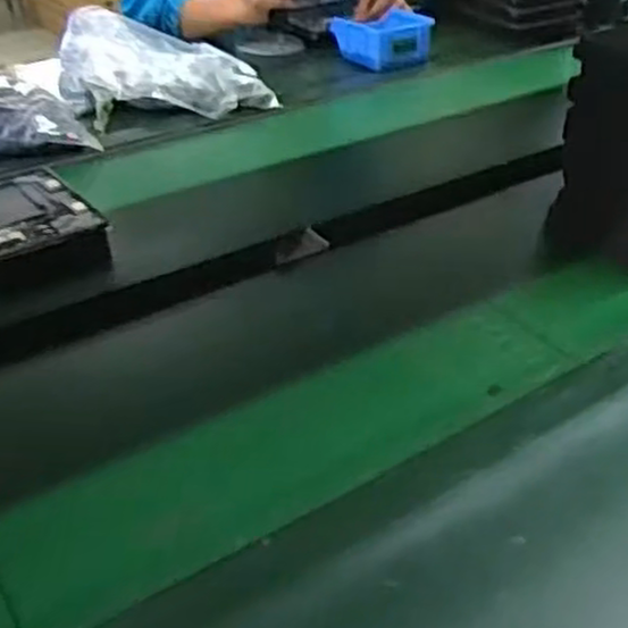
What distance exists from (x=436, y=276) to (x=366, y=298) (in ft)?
0.31

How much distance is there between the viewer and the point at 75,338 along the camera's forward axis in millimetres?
714

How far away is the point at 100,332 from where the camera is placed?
0.73m

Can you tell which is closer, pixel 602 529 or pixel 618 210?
pixel 602 529

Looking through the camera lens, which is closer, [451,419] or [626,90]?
[451,419]

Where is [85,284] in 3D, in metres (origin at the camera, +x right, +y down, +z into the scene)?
(-0.229, -0.028, 0.841)

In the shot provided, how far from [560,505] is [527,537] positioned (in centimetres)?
4.2

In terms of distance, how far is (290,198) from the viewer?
1.08 meters

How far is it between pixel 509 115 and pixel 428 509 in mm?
789

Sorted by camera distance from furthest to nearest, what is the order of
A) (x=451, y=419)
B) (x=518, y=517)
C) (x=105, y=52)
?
(x=105, y=52)
(x=451, y=419)
(x=518, y=517)

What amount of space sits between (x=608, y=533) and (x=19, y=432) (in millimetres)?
470

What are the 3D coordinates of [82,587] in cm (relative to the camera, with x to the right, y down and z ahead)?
(-15.6, 18.6, 54.9)

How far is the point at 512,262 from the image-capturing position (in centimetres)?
97.0

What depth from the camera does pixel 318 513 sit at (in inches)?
22.55

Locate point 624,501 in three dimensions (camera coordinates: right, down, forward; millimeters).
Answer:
(229, 138, 576)

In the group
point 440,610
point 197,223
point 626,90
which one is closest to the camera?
point 440,610

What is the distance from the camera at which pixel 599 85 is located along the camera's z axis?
80.5 cm

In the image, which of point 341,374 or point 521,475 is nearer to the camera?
point 521,475

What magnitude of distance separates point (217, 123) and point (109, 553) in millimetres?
728

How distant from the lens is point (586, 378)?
2.244 ft

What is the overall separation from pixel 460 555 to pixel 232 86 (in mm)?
762

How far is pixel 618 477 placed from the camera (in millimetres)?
592

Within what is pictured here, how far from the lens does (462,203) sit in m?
0.94
